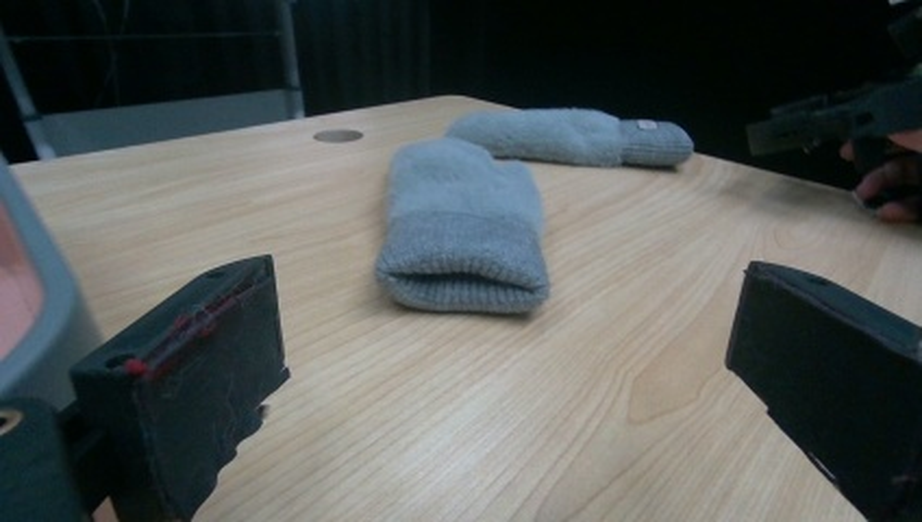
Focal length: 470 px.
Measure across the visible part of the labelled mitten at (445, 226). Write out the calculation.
Physical span ~ 8.5 cm
Edge pixels: (388, 226), (542, 226)
Apparent span = 542 - 388 = 154 px
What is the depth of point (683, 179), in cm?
41.1
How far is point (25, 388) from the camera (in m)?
0.064
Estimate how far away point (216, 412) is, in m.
0.070
